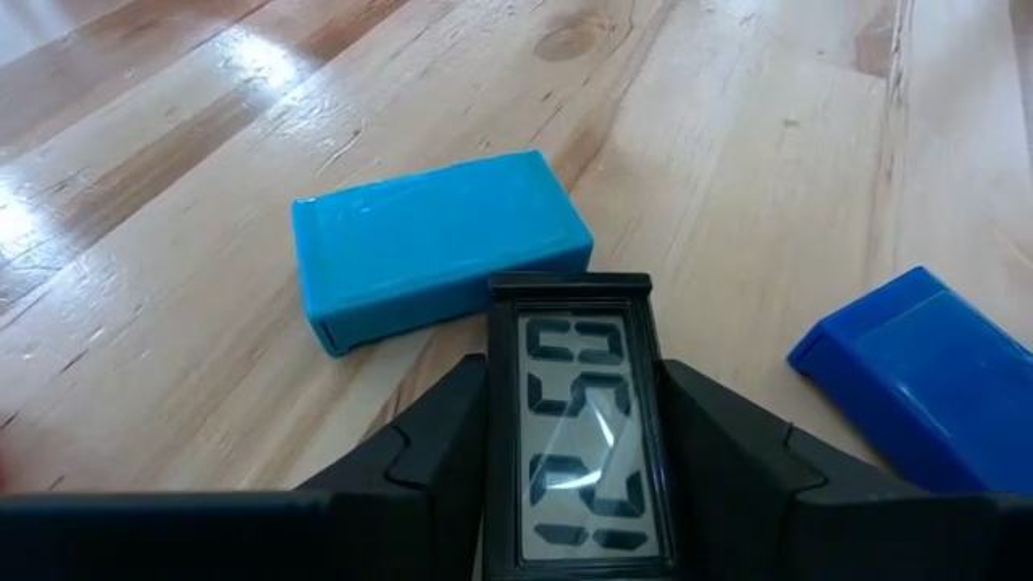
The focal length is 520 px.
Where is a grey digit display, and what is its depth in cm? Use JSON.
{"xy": [568, 402], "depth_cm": 9.7}
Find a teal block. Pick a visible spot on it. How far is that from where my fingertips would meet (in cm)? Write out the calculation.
Where the fingertips would meet: at (567, 386), depth ≈ 11.0 cm
Teal block: at (436, 242), depth ≈ 11.2 cm
Forward = object depth − fingertip depth = 11.2 − 11.0 = 0.2 cm
Right of the fingertips ≈ -2.8 cm
Down from the fingertips ≈ -3.0 cm
Straight-line distance = √(forward² + right² + down²) = √(0.2² + (-2.8)² + (-3.0)²) = 4.1 cm
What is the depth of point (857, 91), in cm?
17.2
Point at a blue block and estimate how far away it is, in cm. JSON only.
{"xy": [920, 380], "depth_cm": 9.9}
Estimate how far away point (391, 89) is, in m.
0.16
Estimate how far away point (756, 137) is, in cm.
15.6
